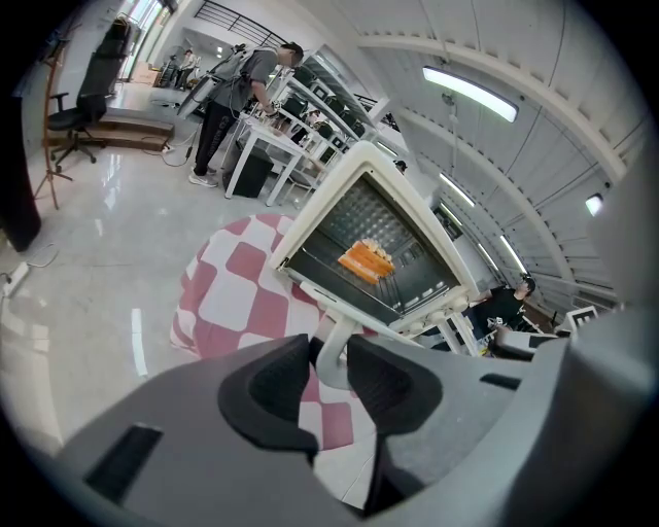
> Find which of the door handle @ (330,374) and the surface at (311,186) lies farther from the camera. Tell me briefly.
Probably the surface at (311,186).
> Find which of the surface at (208,349) and the surface at (243,184) lies farther from the camera. Tell me briefly.
Probably the surface at (243,184).
> Find which of the surface at (416,287) and the surface at (319,313) lies farther from the camera. Tell me briefly.
Probably the surface at (416,287).
> Find which of the surface at (351,121) and the surface at (238,201) lies farther from the camera. Tell me briefly.
Probably the surface at (351,121).
